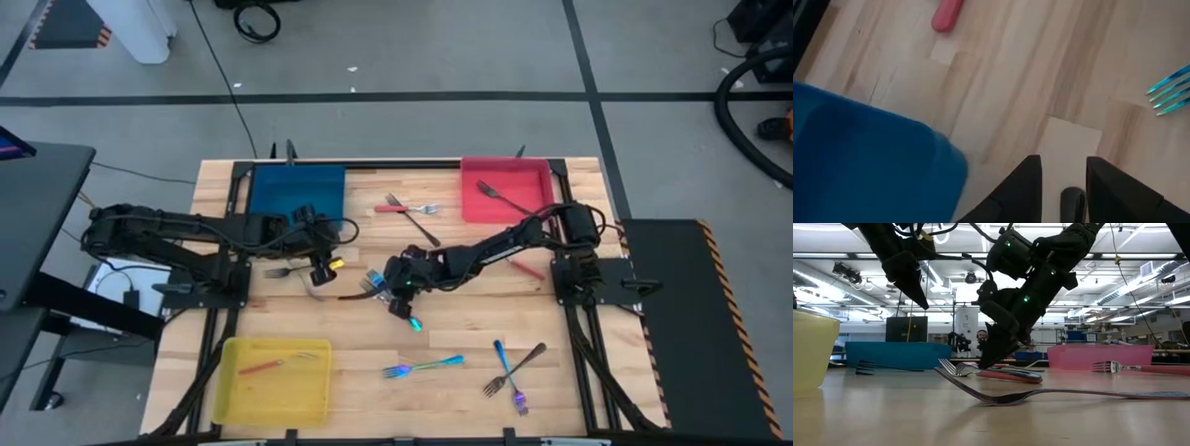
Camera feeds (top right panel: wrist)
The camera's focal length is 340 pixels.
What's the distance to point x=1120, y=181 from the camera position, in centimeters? The camera is 8.2cm from point x=1120, y=181.
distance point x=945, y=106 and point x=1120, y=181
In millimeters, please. 216mm
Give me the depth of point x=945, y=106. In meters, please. Roughly 0.286m.
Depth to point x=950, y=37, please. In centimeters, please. Maybe 30.3cm.
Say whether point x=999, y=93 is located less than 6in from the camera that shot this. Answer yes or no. No
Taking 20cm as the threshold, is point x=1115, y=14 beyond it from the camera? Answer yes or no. Yes
